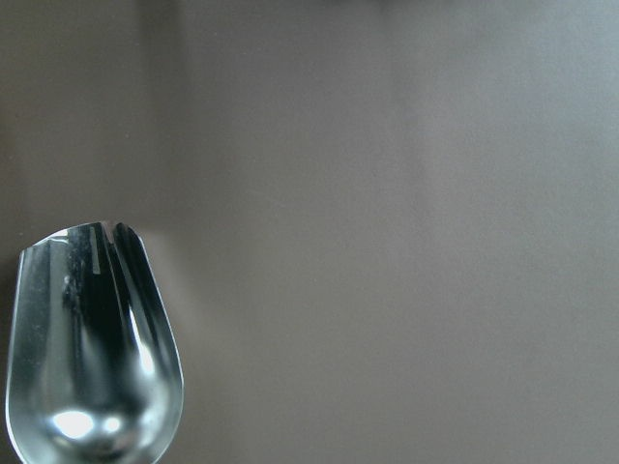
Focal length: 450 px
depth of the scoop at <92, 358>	0.26 m
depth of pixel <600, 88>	0.29 m
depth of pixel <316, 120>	0.28 m
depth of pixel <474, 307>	0.30 m
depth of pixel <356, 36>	0.28 m
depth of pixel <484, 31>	0.29 m
